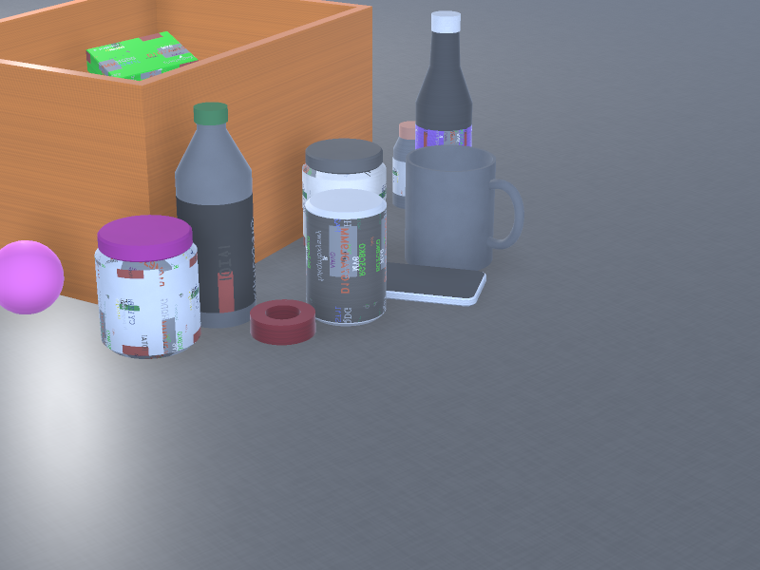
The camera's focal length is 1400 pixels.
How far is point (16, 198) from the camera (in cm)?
133.1
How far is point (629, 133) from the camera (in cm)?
186.0
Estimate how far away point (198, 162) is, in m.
1.227
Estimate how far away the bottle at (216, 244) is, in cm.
126.9
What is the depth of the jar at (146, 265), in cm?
125.3
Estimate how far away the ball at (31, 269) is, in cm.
128.3
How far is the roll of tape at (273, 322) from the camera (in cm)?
124.7
